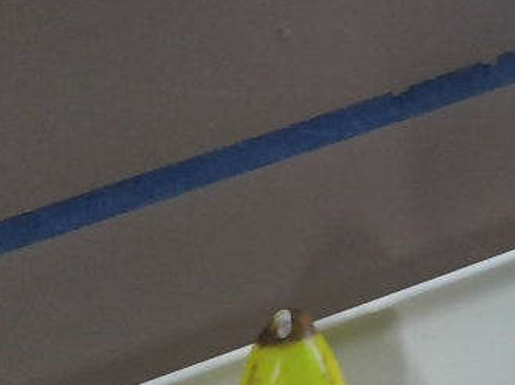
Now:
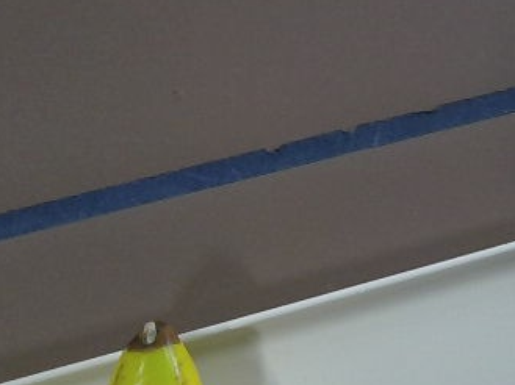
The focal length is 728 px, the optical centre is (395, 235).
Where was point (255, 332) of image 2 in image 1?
[395, 314]
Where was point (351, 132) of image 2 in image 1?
[490, 65]
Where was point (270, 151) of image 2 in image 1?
[395, 94]
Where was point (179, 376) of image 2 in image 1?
[325, 374]
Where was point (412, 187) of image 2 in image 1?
out of view
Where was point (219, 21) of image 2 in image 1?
out of view
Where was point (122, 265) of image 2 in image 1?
[231, 245]
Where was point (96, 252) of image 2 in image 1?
[198, 232]
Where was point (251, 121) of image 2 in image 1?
[370, 60]
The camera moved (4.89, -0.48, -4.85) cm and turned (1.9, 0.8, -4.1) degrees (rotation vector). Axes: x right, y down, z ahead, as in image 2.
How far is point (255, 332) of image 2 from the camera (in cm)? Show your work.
Same point in image 1: (395, 314)
Lens distortion: small
Corrected for the turn = (395, 314) rotated by (-1.9, -0.8, 4.1) degrees = (378, 338)
Shift in x = 378 - 255 = 123 px
Pixels from centre = 378 - 395 = -17 px
Depth = (focal length * move right - pixels from centre * move ahead) / shift = (728 * 4.89 - (-17) * (-4.85)) / 123 = (3559.92 - 82.45) / 123 = 3477.47 / 123 = 28.3 cm
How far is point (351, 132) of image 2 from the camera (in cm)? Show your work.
Same point in image 1: (490, 65)
Lens distortion: small
Corrected for the turn = (490, 65) rotated by (-1.9, -0.8, 4.1) degrees = (490, 97)
Shift in x = 490 - 351 = 139 px
Pixels from centre = 490 - 395 = 95 px
Depth = (focal length * move right - pixels from centre * move ahead) / shift = (728 * 4.89 - 95 * (-4.85)) / 139 = (3559.92 - (-460.75)) / 139 = 4020.67 / 139 = 28.9 cm
